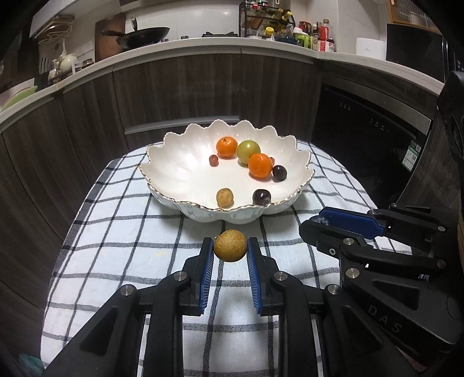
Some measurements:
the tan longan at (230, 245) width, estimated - 2.2 cm
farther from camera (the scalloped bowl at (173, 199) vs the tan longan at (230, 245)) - the scalloped bowl
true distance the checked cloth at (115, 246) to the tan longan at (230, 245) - 20.0 cm
